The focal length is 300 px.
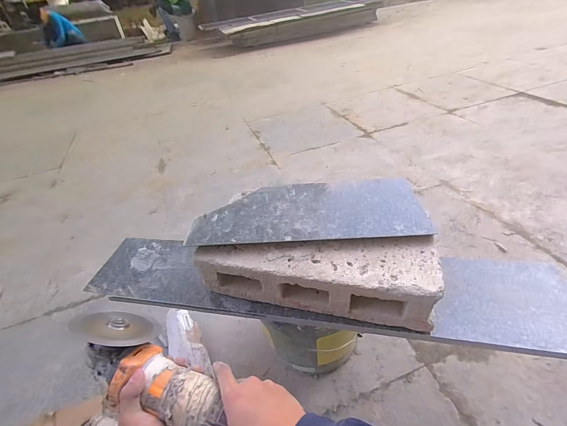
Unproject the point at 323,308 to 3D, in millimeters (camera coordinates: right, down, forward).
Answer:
(67, 160, 499)

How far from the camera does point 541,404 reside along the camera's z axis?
2.163ft

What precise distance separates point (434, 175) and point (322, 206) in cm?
102.7

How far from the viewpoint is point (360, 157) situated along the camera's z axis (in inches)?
61.09

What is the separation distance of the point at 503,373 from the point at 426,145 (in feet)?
3.855

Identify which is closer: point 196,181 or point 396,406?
point 396,406

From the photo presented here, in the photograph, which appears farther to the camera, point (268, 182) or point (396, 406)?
point (268, 182)

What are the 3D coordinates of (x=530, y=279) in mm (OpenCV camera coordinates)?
(430, 116, 516)

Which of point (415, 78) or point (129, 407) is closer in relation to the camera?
point (129, 407)

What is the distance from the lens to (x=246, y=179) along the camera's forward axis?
1517 millimetres

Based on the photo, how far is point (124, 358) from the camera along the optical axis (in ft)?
1.195

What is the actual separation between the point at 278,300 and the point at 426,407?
0.474 metres

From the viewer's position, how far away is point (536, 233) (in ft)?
3.437

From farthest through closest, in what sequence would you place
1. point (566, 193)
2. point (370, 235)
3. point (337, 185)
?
point (566, 193), point (337, 185), point (370, 235)

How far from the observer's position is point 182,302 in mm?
554

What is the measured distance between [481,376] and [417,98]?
1.888 metres

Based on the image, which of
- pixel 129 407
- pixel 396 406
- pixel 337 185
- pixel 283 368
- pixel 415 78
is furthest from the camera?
pixel 415 78

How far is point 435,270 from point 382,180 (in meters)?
0.225

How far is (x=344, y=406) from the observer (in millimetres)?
695

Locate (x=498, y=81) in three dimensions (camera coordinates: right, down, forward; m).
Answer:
(1.575, -0.958, 2.170)

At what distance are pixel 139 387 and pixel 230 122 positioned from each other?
1.936 metres

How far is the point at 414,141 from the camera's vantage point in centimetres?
163.7

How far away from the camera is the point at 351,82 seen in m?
2.416
